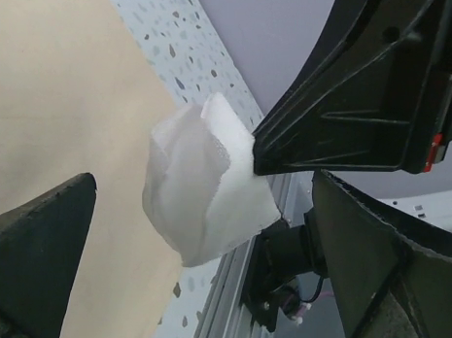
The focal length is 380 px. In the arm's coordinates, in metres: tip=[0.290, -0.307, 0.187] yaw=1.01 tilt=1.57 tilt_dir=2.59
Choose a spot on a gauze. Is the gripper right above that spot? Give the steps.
Gauze: pixel (198, 190)
Spot straight below the gripper: (204, 177)
Error right in the image ≈ -0.007 m
Error up in the image ≈ -0.011 m
Image right, in the arm's axes = (cos(yaw), sin(yaw)) = (cos(1.01), sin(1.01)) = (0.532, 0.847)
Image up, in the arm's axes = (-sin(yaw), cos(yaw)) = (-0.847, 0.532)
Move = error right · image right + error up · image up = -0.007 · (0.532, 0.847) + (-0.011) · (-0.847, 0.532) = (0.006, -0.012) m
Goal = tip + move = (0.290, -0.307) + (0.006, -0.012) = (0.296, -0.319) m
Distance to move = √(0.006² + (-0.012)²) = 0.013 m
Lined up (within 0.02 m)? 0.013 < 0.02, so yes
